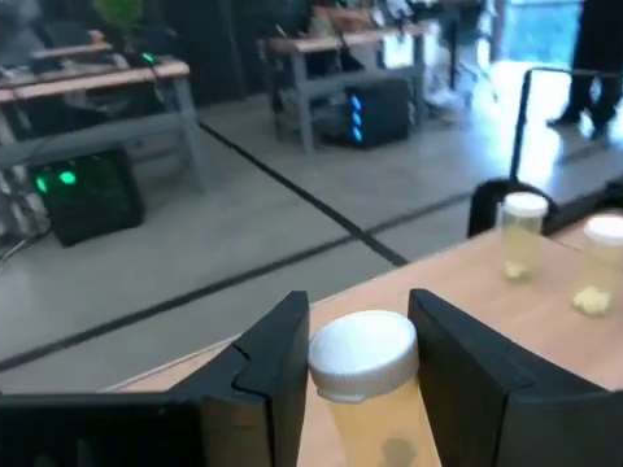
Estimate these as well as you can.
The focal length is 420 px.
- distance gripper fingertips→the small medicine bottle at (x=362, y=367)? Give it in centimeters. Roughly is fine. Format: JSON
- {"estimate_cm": 2}
